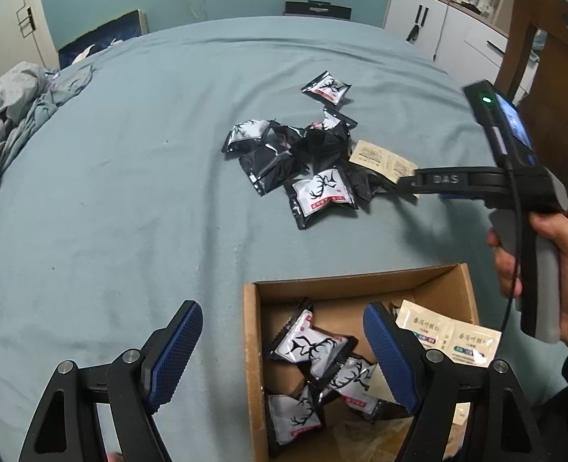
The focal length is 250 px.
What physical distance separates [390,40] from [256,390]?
937 millimetres

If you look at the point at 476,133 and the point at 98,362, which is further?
the point at 476,133

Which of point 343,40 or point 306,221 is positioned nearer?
point 306,221

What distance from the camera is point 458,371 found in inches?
2.36

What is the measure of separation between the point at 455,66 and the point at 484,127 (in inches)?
51.62

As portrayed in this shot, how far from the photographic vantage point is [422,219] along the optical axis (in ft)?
0.893

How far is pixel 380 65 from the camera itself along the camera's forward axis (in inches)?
18.54

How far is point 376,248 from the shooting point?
9.90 inches

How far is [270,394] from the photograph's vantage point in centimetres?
15.7

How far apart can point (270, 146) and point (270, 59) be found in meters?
0.306

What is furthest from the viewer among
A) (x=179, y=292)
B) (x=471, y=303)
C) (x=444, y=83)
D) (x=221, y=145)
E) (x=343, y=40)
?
(x=343, y=40)

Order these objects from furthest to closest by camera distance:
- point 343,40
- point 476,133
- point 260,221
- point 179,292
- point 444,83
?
point 343,40, point 444,83, point 476,133, point 260,221, point 179,292

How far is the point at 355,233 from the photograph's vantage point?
258 millimetres

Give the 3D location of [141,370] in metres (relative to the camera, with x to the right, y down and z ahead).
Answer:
(-0.047, 0.046, 0.065)

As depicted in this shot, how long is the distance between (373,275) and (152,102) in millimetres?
431

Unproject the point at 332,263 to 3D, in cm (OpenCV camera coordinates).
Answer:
(4.7, 3.1, 24.1)

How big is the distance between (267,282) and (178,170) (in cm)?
20.2

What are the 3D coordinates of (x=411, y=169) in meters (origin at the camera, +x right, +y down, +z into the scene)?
(0.170, -0.082, 0.301)

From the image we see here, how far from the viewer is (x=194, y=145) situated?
30.3cm

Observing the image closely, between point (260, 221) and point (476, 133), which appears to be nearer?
point (260, 221)

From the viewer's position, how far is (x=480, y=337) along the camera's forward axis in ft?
0.449

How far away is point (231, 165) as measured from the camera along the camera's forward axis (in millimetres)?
290

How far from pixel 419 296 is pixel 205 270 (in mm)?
209
